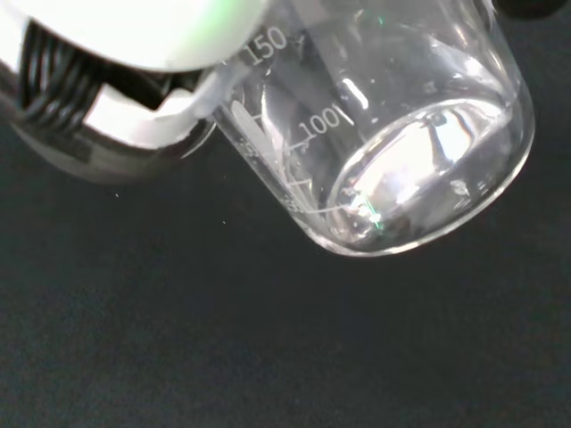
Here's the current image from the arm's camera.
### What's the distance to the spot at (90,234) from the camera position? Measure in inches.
~10.5 inches

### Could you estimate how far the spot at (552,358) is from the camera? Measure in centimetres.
~21.8 centimetres

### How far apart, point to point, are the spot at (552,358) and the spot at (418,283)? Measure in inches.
~2.3 inches

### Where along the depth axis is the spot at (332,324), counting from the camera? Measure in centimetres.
~23.6 centimetres

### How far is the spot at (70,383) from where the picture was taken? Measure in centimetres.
~24.8 centimetres

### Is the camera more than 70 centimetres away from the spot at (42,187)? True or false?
false

